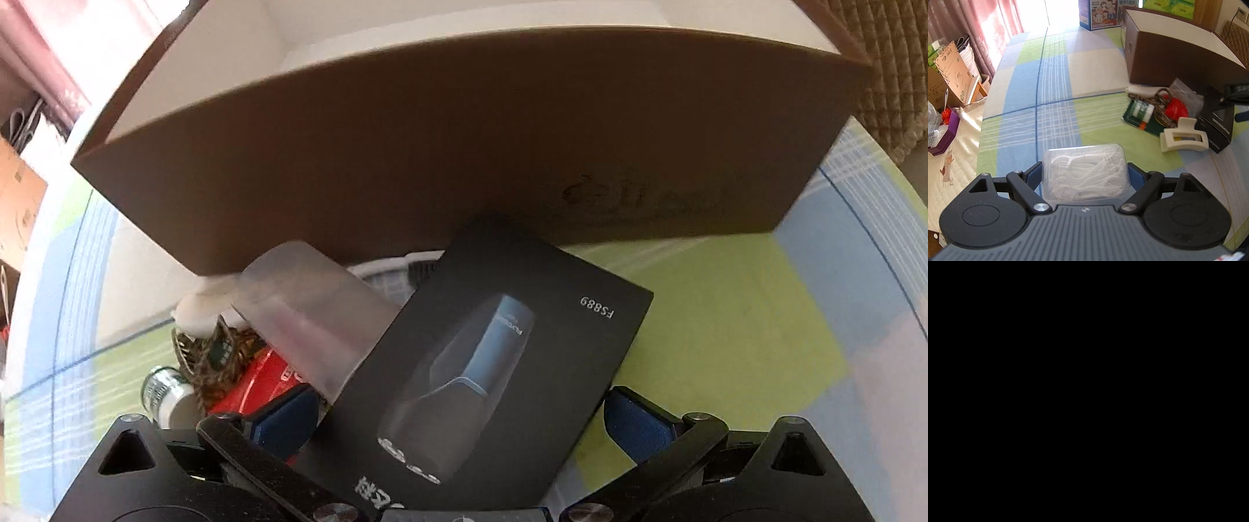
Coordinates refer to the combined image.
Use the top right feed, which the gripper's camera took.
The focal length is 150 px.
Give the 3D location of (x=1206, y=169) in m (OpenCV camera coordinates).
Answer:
(0.206, 0.071, 0.185)

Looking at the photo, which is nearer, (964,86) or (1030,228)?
(1030,228)

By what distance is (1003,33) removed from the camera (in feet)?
3.52

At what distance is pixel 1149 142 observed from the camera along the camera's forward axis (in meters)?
0.22

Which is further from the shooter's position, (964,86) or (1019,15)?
(1019,15)

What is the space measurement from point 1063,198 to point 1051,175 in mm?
24

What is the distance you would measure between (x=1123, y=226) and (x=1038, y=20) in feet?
5.17

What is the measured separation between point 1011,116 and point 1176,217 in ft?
0.96

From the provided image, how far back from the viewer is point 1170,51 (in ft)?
0.69

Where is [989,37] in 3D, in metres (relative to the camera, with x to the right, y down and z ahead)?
(-0.928, -0.876, 1.020)

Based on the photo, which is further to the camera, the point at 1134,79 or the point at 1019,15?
the point at 1019,15

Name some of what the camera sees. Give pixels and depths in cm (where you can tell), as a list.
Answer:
- black FLYCO box (1217,126)
- purple case (945,137)
- red packet (1177,109): 22.2 cm
- small white-capped bottle (1144,110): 22.6 cm
- quilted chair (1237,38)

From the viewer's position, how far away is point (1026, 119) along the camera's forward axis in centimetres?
25.9

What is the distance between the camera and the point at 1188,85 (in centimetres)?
26.6

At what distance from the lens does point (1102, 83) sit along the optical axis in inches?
11.89

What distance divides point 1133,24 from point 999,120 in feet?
1.05

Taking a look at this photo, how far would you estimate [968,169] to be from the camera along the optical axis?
18.98 inches

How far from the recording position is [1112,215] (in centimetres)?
5.5
